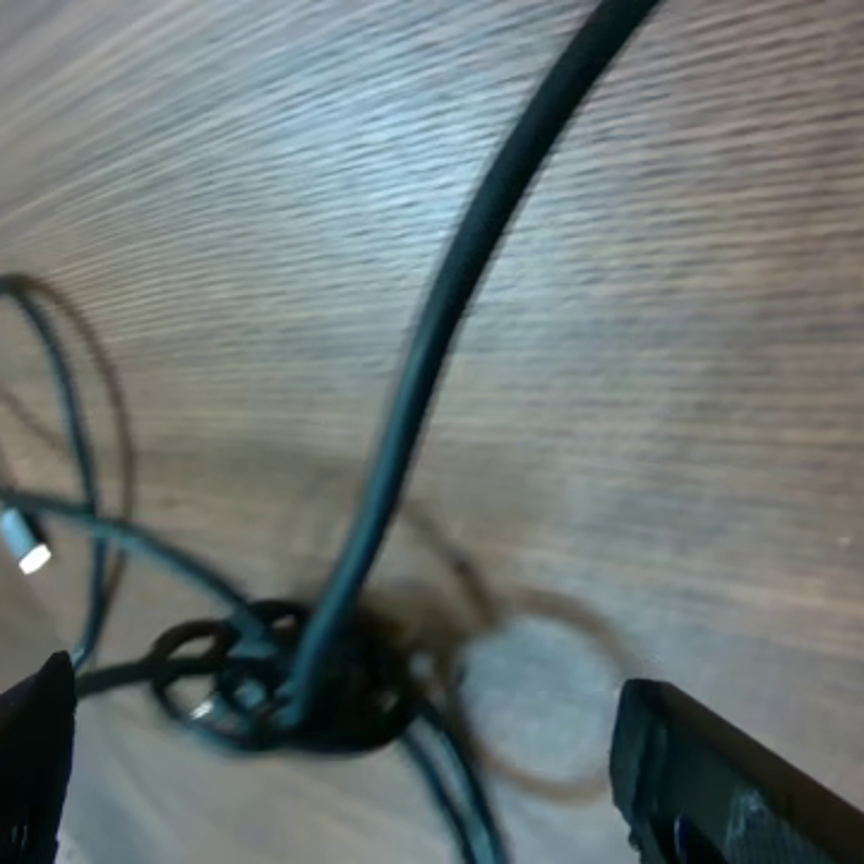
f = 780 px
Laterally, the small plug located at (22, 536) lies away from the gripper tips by 14.1 cm left.
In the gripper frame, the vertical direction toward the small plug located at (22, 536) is down.
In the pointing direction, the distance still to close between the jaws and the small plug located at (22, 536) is 20.5 cm.
